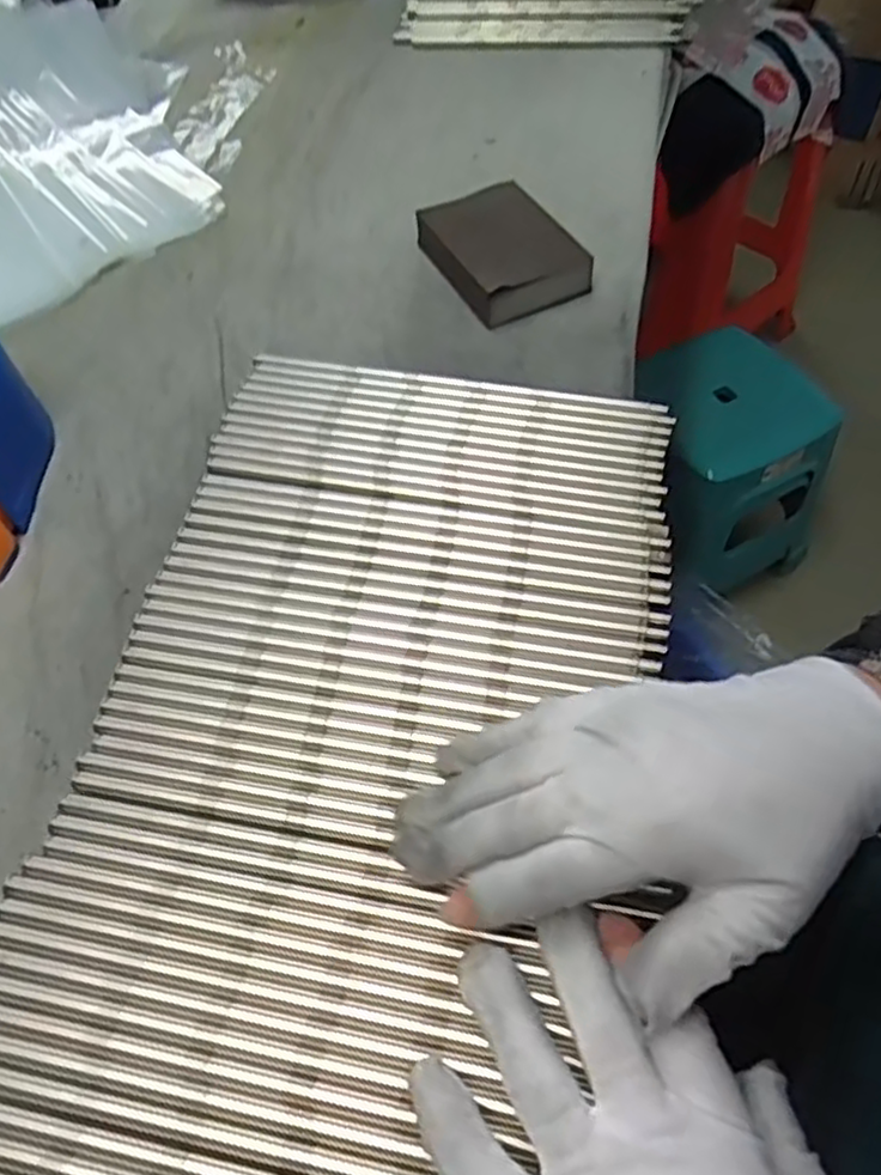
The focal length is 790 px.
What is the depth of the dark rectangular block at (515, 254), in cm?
47.0
